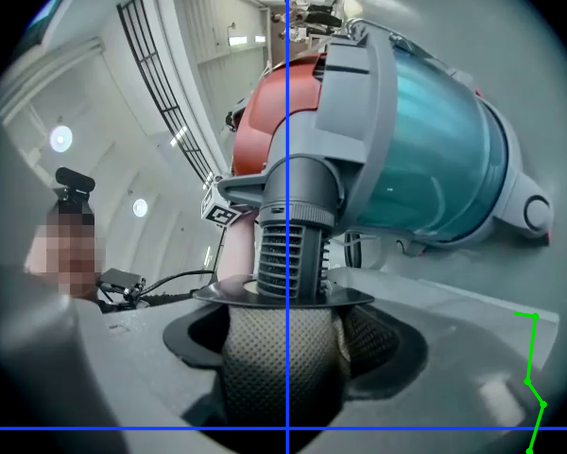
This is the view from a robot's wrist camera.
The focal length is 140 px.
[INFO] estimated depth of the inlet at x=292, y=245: 0.1 metres.
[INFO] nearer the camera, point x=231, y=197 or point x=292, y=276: Point x=292, y=276.
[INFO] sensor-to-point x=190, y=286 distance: 5.9 metres.
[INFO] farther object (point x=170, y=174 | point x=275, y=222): Point x=170, y=174.
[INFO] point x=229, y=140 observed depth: 3.3 metres.
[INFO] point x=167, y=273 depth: 4.8 metres.
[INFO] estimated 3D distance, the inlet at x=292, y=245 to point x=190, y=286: 7.8 metres.
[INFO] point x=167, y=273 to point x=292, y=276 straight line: 6.8 metres.
